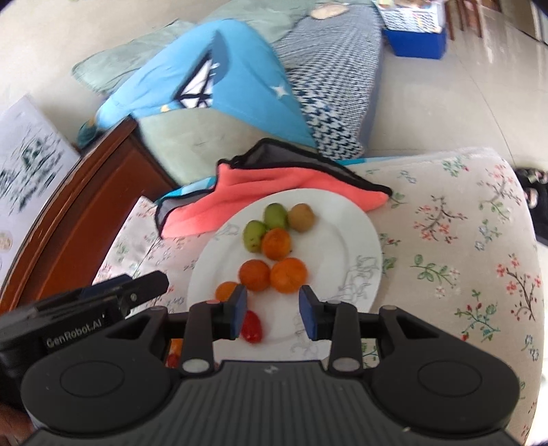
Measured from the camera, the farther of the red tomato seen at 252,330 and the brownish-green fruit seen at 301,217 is the brownish-green fruit.
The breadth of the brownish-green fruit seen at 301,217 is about 2.7 cm.
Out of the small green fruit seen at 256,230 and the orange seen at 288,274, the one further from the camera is the small green fruit.
